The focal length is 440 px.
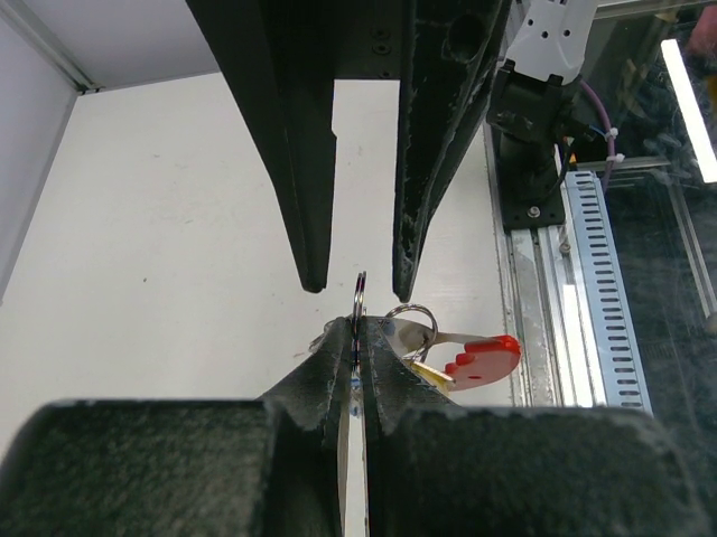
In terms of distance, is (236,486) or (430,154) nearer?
(236,486)

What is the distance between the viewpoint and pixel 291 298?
0.54 metres

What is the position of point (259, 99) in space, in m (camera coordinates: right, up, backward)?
(-0.025, 0.043, -0.108)

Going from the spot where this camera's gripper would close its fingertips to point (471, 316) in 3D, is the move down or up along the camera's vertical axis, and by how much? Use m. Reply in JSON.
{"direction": "down", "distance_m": 0.030}

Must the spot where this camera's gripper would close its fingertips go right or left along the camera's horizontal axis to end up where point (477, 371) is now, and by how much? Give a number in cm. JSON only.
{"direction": "right", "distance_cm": 5.4}

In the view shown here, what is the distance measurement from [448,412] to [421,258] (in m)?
0.50

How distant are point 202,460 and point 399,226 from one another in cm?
9.9

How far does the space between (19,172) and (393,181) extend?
24.09 inches

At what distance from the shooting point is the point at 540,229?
512 mm

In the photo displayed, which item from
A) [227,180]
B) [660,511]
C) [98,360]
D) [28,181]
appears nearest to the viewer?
[660,511]

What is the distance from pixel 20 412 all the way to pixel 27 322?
0.13 m

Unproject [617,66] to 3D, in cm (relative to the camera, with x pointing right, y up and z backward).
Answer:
(34.7, 27.7, -58.2)

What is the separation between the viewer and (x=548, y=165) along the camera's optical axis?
1.688 feet

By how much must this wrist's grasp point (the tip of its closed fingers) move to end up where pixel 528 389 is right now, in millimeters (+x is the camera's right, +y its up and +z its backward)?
(173, -101, -297)

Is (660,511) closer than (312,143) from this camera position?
Yes

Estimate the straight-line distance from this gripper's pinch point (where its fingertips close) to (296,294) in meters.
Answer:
0.40

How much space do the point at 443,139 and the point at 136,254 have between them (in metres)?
0.61

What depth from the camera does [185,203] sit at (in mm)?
638

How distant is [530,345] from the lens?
0.46m

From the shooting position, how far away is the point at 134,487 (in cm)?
3.1

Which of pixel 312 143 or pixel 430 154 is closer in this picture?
pixel 430 154

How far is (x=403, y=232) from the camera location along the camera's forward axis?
0.12 meters

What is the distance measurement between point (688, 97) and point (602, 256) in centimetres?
25.1

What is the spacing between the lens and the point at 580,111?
561mm

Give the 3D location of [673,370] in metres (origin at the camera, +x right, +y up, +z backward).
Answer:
(0.309, -0.096, -0.426)

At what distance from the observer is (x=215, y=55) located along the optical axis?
104mm

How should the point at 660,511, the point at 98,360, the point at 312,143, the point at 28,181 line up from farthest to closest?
1. the point at 28,181
2. the point at 98,360
3. the point at 312,143
4. the point at 660,511
